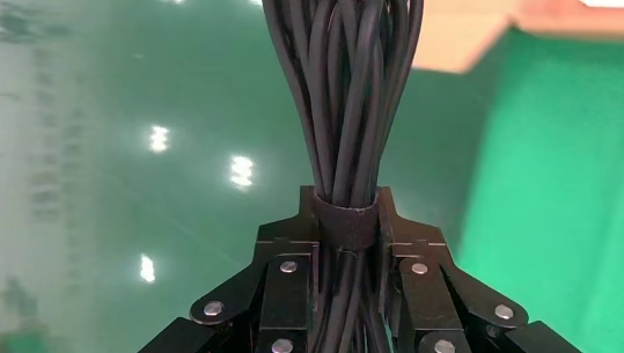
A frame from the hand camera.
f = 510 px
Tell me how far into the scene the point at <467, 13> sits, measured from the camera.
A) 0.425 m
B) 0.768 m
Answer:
A
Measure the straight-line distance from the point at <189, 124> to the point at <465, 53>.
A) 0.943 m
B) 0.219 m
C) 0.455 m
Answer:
C
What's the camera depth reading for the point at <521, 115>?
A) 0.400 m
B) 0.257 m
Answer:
A
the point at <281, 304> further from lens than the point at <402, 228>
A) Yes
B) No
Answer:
B
